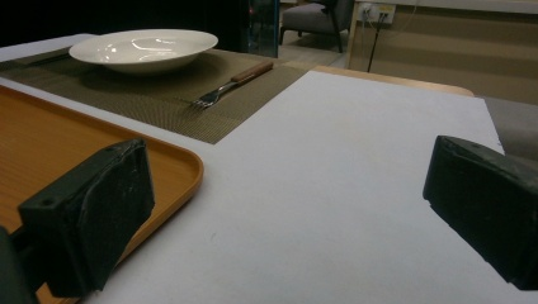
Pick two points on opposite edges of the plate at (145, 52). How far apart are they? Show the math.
True size ≈ 18.8 cm
Edges: (70, 51), (203, 51)
Size in the image = 203 − 70 = 133 px
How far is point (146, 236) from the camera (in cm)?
15.9
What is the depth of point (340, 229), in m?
0.171
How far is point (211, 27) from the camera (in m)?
1.454
